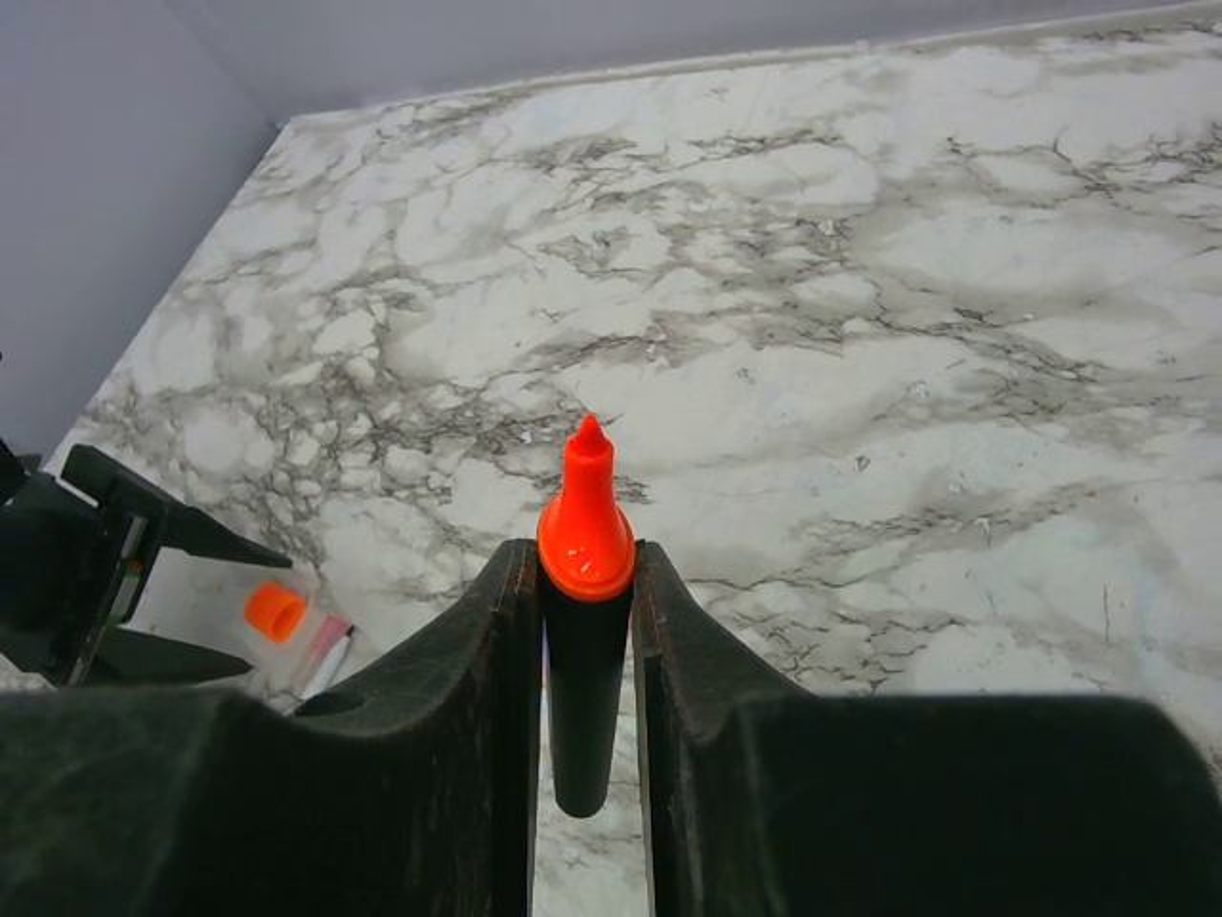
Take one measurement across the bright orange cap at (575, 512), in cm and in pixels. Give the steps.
Physical size ≈ 1.3 cm
Opposite edges: (540, 520), (615, 503)
Size in the image = sqrt((615 - 540)^2 + (520 - 503)^2) = 77 px
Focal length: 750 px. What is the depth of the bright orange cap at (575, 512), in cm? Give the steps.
Depth = focal length * physical size / size in the image = 750 * 1.3 / 77 = 12.7 cm
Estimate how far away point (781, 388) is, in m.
0.380
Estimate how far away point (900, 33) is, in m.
0.473
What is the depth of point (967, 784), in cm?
3.2
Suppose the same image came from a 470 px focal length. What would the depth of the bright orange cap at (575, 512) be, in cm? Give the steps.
Depth = focal length * physical size / size in the image = 470 * 1.3 / 77 = 7.9 cm
